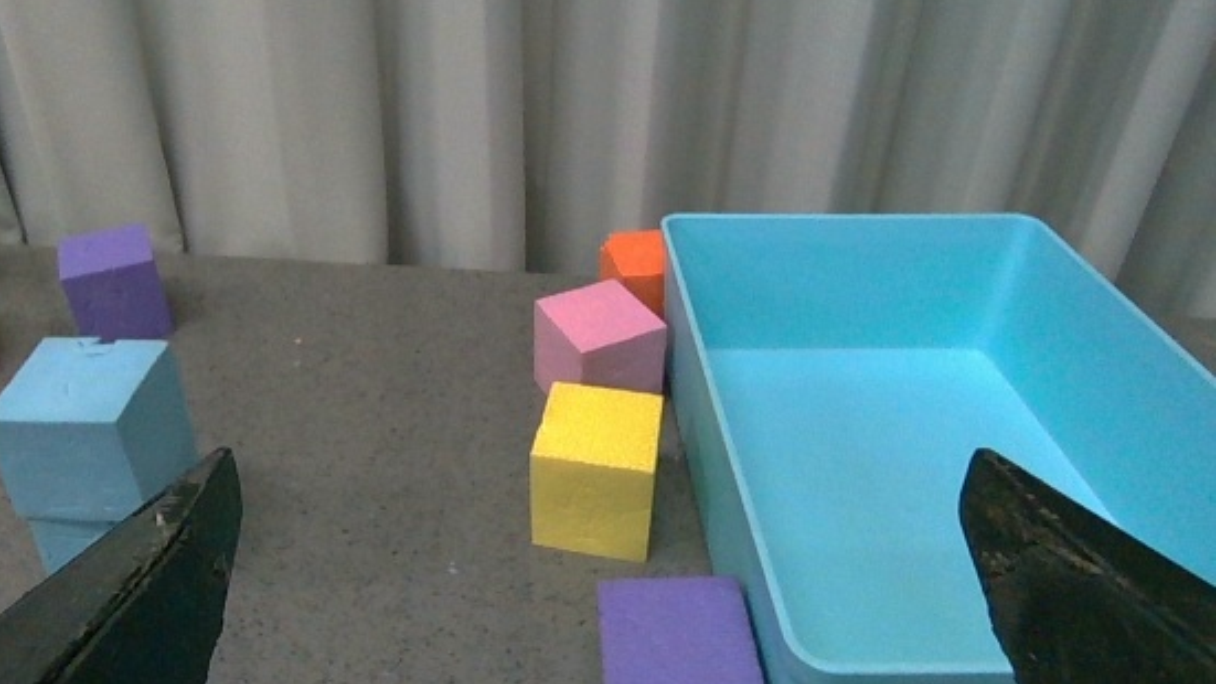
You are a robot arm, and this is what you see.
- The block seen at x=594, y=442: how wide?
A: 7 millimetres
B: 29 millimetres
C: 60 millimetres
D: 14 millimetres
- C
